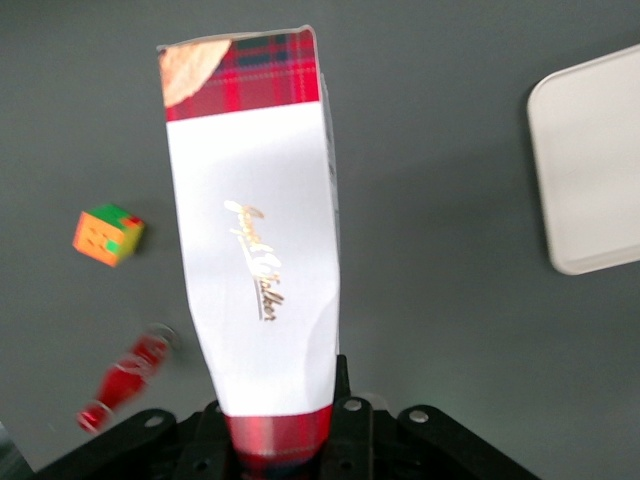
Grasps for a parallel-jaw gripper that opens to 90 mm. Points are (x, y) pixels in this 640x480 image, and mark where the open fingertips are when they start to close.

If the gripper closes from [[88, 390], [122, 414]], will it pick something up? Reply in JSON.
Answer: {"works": true}

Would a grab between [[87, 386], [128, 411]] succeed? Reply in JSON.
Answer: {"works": true}

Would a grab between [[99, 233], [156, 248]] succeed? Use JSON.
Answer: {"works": false, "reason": "finger_hits_object"}

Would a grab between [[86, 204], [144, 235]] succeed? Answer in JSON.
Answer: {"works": true}

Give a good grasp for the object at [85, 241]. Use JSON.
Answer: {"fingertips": [[89, 206], [123, 263]]}

